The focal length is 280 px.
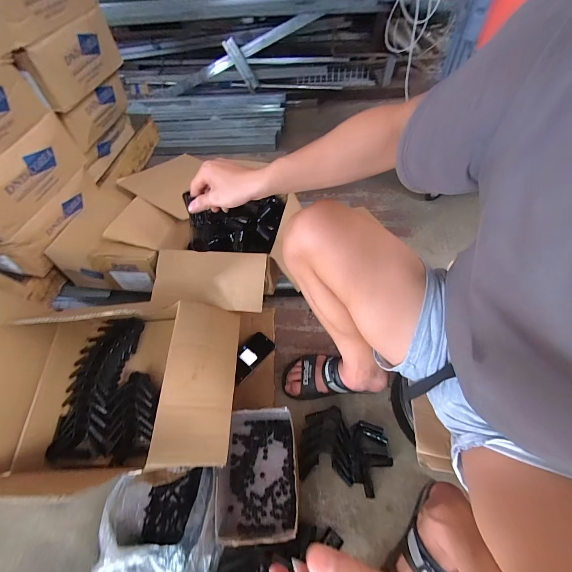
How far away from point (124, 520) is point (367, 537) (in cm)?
46.6

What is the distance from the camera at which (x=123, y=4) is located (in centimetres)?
159.2

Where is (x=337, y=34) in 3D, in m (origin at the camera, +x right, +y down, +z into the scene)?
(0.332, -1.632, 1.855)

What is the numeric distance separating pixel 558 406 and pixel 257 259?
0.532 m

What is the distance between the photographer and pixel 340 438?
24.45 inches

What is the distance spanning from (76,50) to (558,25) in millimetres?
1032

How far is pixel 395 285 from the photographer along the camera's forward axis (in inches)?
17.58

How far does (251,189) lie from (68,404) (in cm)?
62.2

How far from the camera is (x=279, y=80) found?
1710mm

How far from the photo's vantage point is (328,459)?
0.617m

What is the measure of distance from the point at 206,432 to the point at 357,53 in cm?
221.6

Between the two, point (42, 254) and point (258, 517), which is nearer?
point (258, 517)

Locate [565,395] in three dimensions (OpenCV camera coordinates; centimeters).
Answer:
(24.7, 9.7, 25.4)

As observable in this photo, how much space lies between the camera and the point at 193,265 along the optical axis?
0.652 metres

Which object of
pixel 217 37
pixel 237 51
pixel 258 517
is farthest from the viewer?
pixel 217 37

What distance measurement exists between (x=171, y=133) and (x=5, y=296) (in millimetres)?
1268

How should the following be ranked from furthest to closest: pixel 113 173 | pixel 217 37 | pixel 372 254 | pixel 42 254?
pixel 217 37, pixel 113 173, pixel 42 254, pixel 372 254

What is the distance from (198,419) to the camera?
529 millimetres

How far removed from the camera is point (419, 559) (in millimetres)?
464

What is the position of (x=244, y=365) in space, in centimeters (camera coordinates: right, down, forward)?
(-10.8, 20.4, 72.8)

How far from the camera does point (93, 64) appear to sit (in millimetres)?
805

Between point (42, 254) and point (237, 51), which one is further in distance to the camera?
point (237, 51)

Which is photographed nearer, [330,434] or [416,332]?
[416,332]
